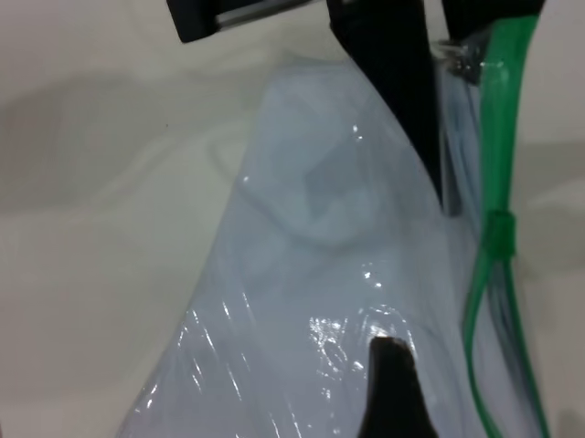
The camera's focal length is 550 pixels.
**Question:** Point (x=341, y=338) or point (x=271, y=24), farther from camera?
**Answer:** Point (x=271, y=24).

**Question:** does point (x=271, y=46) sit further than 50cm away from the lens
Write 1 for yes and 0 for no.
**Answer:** 0

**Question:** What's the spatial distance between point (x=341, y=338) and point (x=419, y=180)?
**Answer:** ~10.1cm.

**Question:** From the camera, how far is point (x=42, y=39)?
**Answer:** ~47.3cm.

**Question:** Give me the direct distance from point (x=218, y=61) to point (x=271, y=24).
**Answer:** ~4.7cm.

